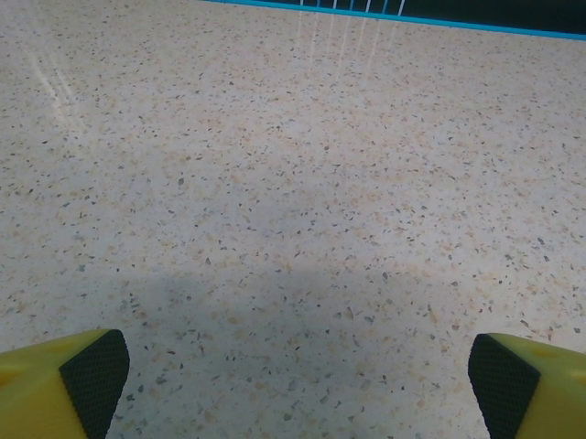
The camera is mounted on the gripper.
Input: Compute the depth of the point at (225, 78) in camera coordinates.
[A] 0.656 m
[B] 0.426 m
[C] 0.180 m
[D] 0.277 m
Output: D
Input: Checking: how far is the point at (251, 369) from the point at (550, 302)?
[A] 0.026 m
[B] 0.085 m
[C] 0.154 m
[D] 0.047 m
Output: C
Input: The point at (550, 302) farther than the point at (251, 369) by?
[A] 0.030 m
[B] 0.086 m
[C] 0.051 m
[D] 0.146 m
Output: A
